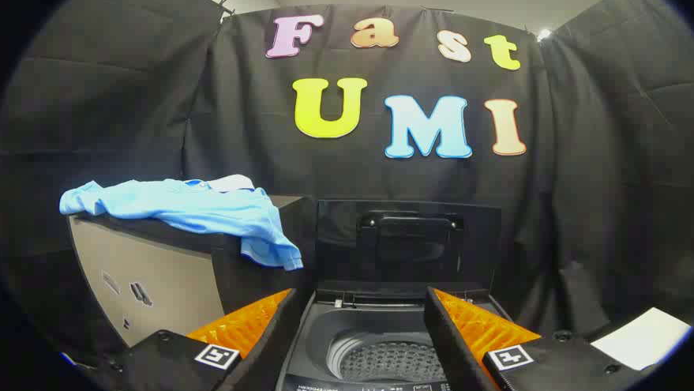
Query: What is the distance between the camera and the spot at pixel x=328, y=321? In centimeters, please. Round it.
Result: 43 centimeters.
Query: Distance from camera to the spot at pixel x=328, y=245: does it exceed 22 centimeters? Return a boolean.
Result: True
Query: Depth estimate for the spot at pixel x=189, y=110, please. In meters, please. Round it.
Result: 0.94 meters.
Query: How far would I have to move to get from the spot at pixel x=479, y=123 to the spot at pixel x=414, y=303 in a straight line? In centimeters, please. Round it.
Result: 90 centimeters.
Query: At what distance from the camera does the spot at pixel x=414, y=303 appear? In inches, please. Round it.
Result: 18 inches.
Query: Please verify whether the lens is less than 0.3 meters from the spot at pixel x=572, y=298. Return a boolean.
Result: False
